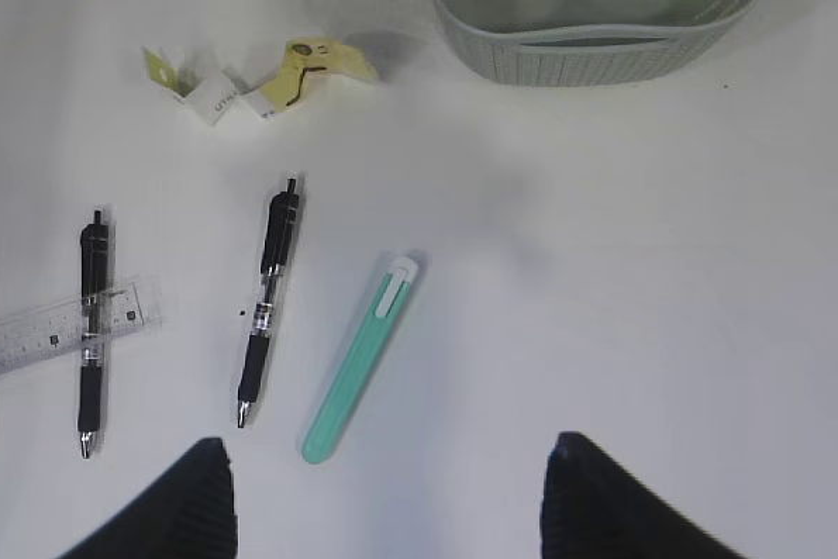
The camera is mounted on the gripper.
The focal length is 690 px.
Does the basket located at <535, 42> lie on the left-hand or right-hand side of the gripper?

right

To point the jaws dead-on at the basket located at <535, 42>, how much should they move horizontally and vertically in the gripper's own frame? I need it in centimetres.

7.1 cm to the right and 5.5 cm up

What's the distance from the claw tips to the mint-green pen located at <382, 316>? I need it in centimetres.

26.1 cm

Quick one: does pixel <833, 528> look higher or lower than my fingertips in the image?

lower

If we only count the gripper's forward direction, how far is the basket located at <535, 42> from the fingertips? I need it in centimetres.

22.0 cm

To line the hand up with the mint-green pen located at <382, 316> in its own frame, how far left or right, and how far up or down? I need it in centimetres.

0.4 cm to the right and 8.7 cm down

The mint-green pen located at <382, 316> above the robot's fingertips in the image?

yes

